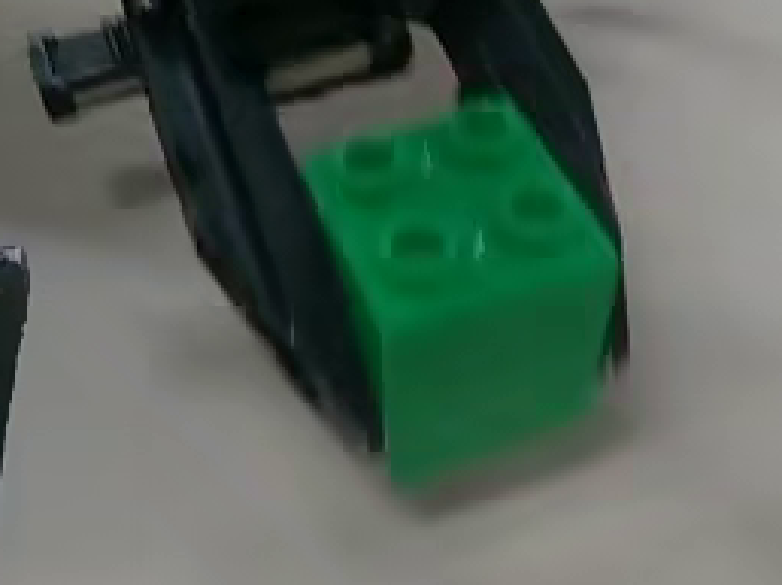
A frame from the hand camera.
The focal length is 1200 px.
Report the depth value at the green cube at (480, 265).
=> It's about 15.3 cm away.
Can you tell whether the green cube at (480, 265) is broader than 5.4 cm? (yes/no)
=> No.
